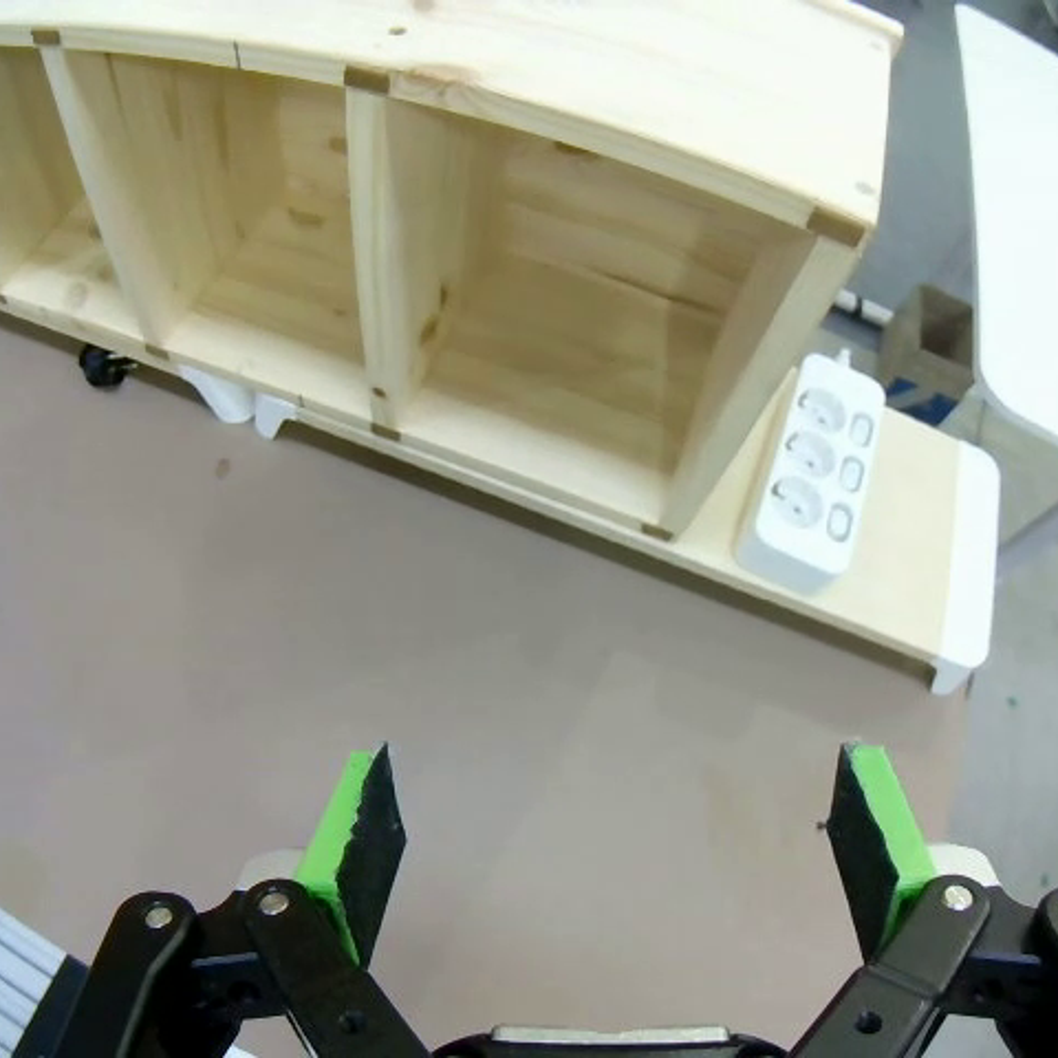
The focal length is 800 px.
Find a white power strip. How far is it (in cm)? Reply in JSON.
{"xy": [801, 527], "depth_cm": 50.2}
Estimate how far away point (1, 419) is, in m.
0.52
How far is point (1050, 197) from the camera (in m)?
0.97
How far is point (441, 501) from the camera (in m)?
0.56
